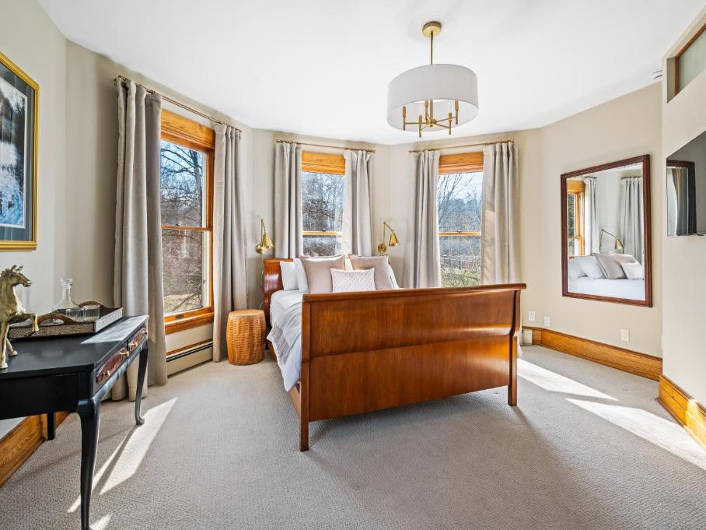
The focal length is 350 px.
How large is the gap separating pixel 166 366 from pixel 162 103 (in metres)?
2.34

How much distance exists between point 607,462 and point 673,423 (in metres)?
0.86

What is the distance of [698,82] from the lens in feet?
6.90

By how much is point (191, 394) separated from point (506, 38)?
11.7 ft

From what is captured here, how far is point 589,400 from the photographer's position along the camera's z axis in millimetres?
2631

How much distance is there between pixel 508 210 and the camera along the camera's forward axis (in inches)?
166

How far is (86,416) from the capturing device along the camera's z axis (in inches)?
55.1

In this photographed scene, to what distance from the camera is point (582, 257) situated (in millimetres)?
3700

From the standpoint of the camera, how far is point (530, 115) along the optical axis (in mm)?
3785

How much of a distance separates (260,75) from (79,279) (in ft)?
7.00

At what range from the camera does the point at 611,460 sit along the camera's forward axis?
1855 millimetres

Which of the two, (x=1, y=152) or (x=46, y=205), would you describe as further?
(x=46, y=205)

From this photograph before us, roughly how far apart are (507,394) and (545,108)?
2911 mm

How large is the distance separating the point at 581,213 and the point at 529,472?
9.72 feet

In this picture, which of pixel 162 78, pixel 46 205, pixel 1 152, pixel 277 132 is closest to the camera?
pixel 1 152

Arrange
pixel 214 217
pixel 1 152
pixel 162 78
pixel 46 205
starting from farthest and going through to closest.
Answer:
pixel 214 217 → pixel 162 78 → pixel 46 205 → pixel 1 152

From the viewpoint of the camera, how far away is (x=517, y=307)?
2517 millimetres

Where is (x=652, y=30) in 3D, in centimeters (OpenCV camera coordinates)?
(205, -160, 233)

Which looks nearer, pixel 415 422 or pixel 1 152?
pixel 1 152

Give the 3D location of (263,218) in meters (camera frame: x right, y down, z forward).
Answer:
(-1.09, -0.57, 4.27)

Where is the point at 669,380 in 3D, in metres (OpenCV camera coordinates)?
(2.32, 0.84, 2.49)

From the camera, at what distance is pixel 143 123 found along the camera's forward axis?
9.17 feet
